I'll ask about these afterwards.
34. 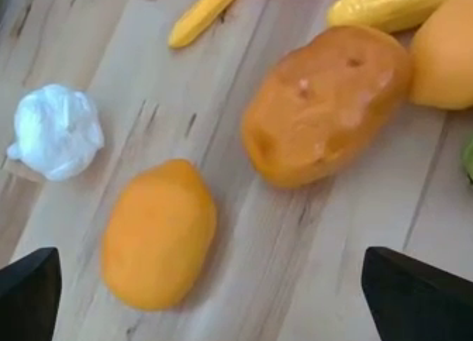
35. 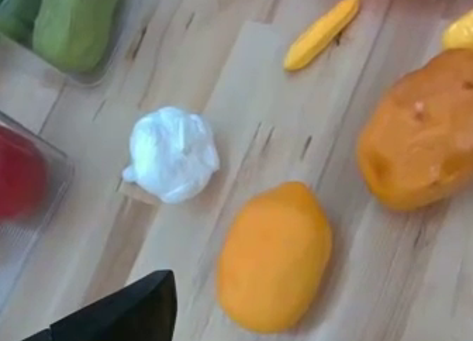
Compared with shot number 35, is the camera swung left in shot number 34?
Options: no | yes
no
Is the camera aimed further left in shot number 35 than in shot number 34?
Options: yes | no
yes
